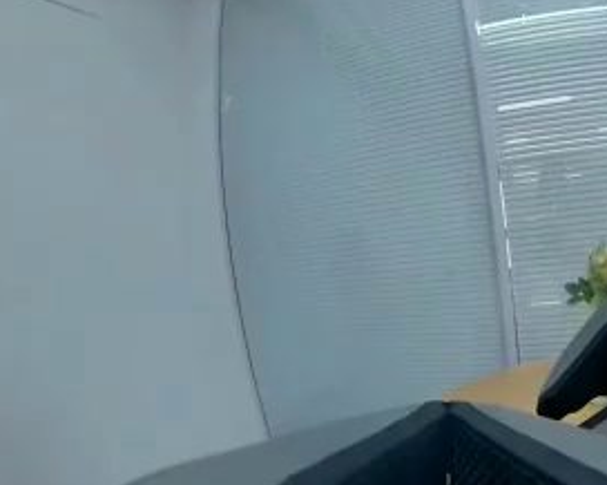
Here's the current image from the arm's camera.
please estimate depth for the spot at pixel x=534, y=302 803 millimeters
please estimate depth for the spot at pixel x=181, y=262 1428 millimeters
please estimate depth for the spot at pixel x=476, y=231 892 millimeters
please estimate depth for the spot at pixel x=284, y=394 1386 millimeters
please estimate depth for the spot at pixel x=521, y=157 798 millimeters
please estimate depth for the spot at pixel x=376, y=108 1055 millimeters
